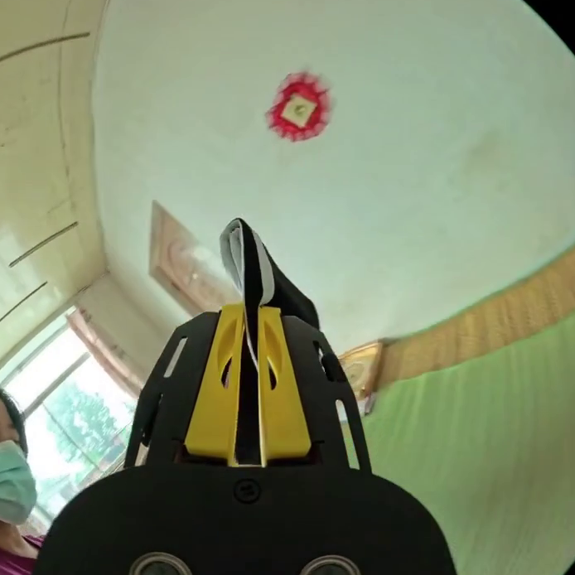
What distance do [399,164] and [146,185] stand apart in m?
1.434

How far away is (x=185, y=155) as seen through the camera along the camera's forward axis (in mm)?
1033

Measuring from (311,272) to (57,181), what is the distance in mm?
2309

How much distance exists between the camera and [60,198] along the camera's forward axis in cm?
143.9

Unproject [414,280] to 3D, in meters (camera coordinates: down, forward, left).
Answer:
(-0.037, 0.882, -0.514)

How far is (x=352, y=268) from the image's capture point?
99.7 centimetres

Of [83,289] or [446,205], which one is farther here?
[83,289]

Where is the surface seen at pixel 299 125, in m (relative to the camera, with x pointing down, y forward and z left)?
(-0.592, 0.754, -0.063)

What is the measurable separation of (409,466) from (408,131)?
89.9 centimetres

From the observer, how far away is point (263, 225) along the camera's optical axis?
1.089 meters

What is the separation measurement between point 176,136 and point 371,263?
1.119 m

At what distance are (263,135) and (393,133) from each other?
483 millimetres

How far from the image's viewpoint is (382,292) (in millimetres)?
986

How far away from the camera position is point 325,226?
3.127ft

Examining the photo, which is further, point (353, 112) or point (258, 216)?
point (258, 216)

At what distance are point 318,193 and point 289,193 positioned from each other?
125 mm

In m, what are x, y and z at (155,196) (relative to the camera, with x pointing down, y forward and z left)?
(-0.613, 1.304, 0.831)

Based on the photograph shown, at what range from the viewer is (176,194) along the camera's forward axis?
3.969ft

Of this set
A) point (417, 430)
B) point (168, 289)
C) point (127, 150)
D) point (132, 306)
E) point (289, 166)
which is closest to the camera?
point (417, 430)

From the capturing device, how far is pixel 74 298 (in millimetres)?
2286

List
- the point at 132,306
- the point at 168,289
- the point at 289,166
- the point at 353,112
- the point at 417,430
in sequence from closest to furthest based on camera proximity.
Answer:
the point at 417,430, the point at 353,112, the point at 289,166, the point at 168,289, the point at 132,306

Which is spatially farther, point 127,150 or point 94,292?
point 94,292

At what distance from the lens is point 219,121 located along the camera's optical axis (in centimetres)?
85.6
